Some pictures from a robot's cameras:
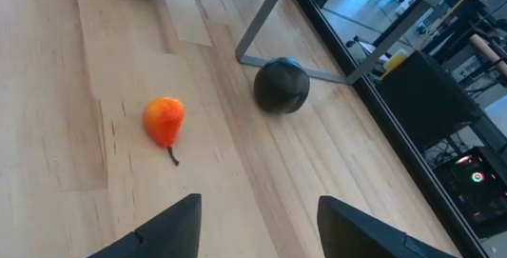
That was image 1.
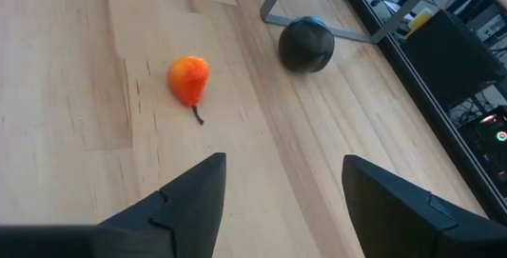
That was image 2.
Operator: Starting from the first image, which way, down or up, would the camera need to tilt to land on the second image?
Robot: Down.
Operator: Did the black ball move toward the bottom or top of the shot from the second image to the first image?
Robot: Bottom.
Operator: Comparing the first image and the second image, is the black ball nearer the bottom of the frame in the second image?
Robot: No.
